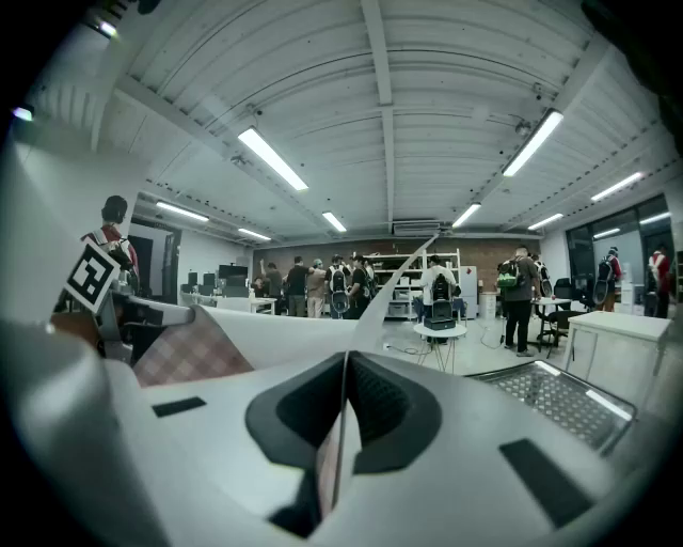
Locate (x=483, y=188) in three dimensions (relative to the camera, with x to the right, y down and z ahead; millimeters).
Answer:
(2676, -1658, 2372)

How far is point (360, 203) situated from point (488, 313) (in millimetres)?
4684

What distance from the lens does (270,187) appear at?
257.9 centimetres

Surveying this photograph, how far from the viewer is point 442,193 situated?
2.86 m

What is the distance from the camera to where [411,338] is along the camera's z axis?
2.94 m

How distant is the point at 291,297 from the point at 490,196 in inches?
193.22

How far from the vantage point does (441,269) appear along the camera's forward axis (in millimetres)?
2436

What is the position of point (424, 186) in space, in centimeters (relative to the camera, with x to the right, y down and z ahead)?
(147.9, -166.7, 270.6)

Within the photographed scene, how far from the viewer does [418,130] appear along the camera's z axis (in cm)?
151.0

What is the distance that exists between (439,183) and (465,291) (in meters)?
3.03

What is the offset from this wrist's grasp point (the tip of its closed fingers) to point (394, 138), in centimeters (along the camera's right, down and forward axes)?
(62.0, -180.4, 158.3)

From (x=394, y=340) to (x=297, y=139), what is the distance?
3630 mm

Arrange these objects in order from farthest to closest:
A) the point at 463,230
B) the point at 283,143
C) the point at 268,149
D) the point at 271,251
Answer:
the point at 271,251 > the point at 463,230 > the point at 283,143 > the point at 268,149

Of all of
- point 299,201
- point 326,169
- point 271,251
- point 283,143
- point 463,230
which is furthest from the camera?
point 271,251

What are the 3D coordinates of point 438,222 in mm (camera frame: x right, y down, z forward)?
(2533, -1409, 4040)

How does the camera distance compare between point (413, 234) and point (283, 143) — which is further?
point (413, 234)

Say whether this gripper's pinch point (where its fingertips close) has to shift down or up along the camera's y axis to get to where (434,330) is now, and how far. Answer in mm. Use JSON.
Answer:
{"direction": "down", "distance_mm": 478}

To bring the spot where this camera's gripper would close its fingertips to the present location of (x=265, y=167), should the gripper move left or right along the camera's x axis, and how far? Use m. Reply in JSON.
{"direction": "left", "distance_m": 1.331}

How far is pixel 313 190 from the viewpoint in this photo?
2.96 m

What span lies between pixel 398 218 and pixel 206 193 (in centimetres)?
477.2

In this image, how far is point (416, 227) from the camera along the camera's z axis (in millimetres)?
4263

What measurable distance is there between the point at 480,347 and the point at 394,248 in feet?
10.87

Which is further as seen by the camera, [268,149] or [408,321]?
[408,321]

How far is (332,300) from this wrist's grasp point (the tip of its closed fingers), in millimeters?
3364

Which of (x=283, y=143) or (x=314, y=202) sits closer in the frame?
(x=283, y=143)

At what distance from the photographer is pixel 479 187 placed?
7.896ft

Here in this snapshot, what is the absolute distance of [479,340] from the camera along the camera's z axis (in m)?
2.38
